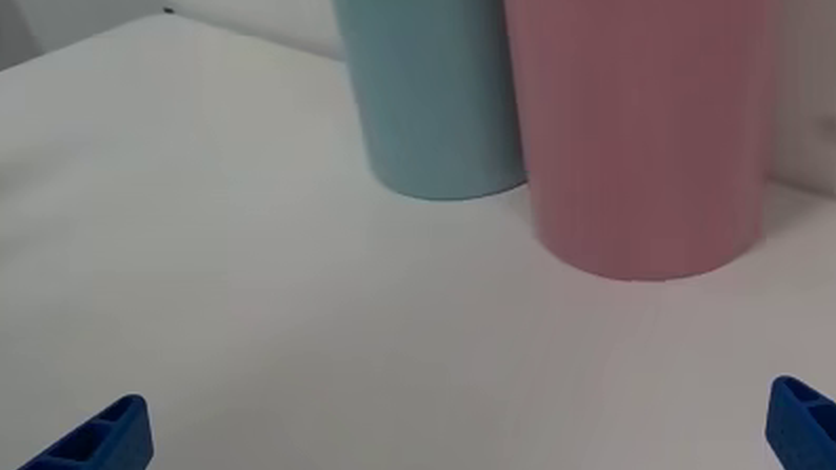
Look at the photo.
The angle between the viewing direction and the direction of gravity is 57°.
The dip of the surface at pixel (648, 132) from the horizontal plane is 89°.
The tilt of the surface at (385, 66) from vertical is 3°.
